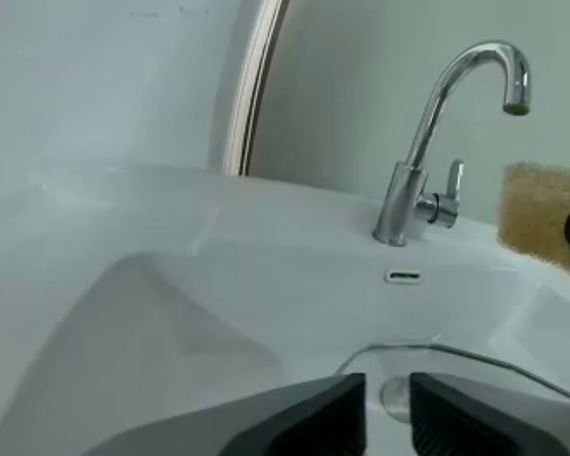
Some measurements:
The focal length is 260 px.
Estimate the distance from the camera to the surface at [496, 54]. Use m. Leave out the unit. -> 0.162
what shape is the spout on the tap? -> it's a tall curved hook, like a gooseneck.
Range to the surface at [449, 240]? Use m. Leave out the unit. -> 0.365
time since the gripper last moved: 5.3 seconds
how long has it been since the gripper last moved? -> 5.3 seconds
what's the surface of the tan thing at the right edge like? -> it looks rough and porous, like a sponge.
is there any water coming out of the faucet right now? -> no, no water is running from it.
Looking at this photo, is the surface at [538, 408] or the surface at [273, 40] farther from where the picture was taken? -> surface at [273, 40]
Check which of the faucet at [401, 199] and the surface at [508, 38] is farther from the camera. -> surface at [508, 38]
